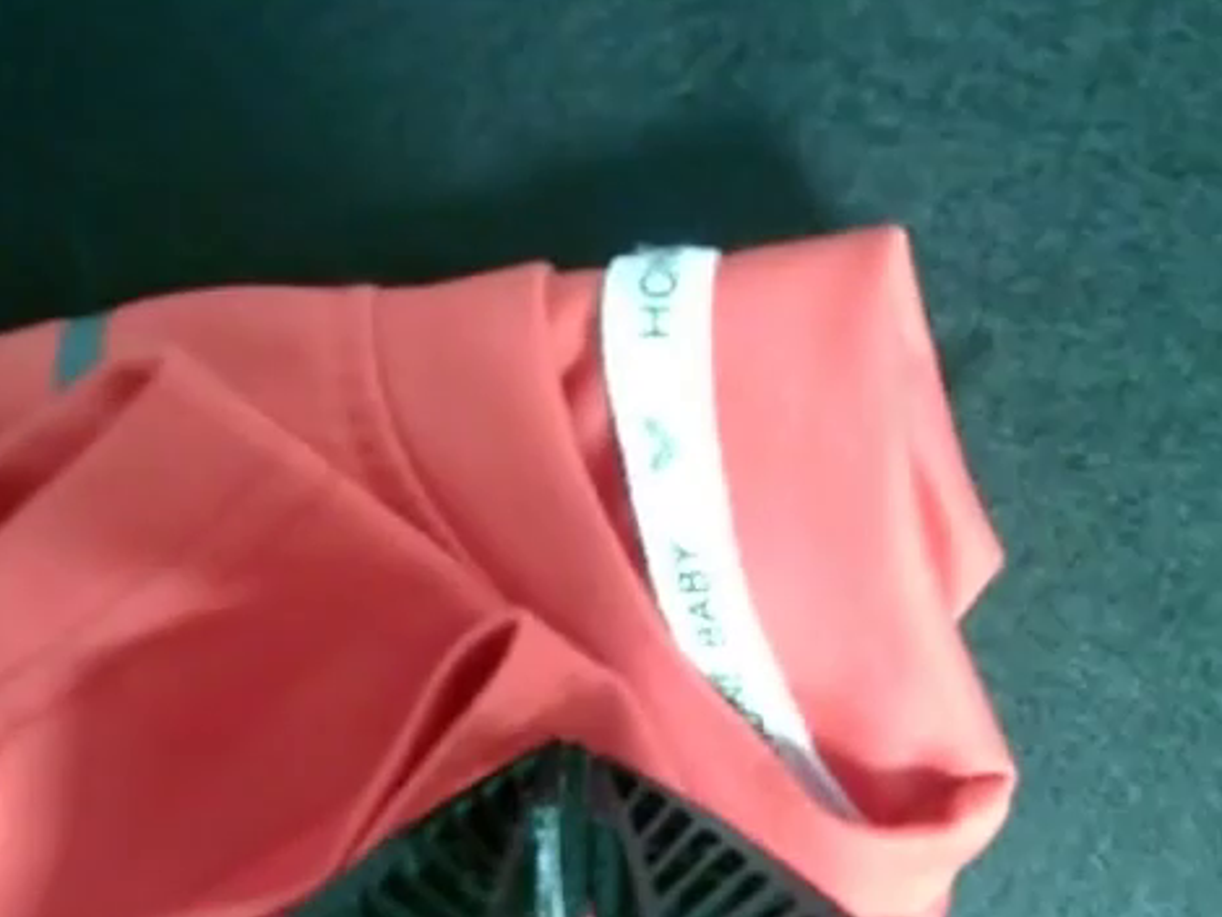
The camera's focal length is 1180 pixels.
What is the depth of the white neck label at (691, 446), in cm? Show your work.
Physical span ≈ 5.2 cm
Opposite edges: (643, 248), (761, 734)
Span in pixels = √((761 - 643)² + (734 - 248)²) = 500 px
Distance from the camera = focal length · physical span / span in pixels = 1180 · 5.2 / 500 = 12.3 cm
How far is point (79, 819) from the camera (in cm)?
12.6
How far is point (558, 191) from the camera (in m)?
0.138
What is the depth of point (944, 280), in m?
0.145
